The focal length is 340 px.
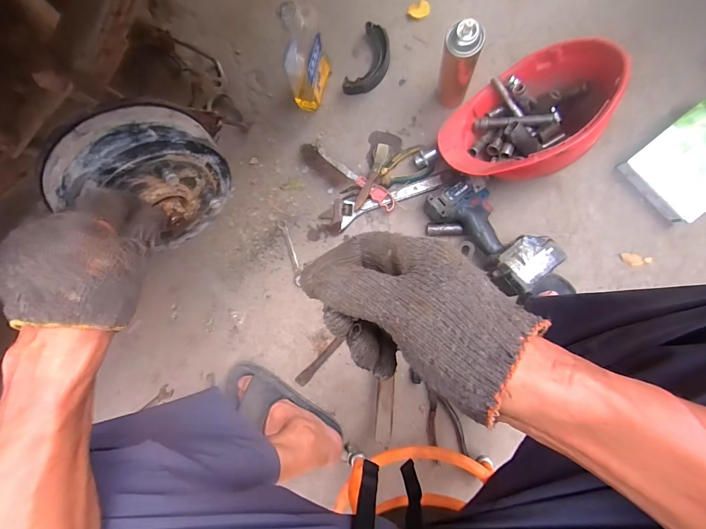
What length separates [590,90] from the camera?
0.564m

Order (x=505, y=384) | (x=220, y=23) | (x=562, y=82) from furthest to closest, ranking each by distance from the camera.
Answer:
(x=220, y=23) > (x=562, y=82) > (x=505, y=384)

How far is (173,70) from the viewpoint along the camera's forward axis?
514 millimetres

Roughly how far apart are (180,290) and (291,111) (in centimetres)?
46.1

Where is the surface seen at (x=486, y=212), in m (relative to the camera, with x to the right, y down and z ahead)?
(0.248, -0.096, 0.632)

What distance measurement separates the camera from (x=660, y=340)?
0.260m

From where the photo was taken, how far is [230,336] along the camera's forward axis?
0.740 meters

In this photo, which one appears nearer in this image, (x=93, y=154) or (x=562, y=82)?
(x=93, y=154)

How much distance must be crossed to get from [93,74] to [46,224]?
6.26 inches

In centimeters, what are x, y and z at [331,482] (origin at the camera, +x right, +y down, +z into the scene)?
(-4.5, 46.1, 72.0)

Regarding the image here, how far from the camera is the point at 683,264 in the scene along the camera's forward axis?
2.050 feet

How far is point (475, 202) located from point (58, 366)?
0.616 metres

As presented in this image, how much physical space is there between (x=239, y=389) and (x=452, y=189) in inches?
22.94

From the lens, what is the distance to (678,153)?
23.87 inches

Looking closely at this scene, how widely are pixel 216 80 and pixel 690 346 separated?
0.870 meters

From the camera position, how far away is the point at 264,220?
2.404 feet

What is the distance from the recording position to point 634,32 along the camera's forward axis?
62.1 cm

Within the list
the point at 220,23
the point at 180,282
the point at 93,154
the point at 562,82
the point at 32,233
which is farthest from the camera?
the point at 220,23

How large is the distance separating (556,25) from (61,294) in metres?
0.864

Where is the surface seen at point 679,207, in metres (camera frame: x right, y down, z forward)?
(0.579, -0.102, 0.602)

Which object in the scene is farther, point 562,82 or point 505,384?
point 562,82

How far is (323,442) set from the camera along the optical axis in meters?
0.629
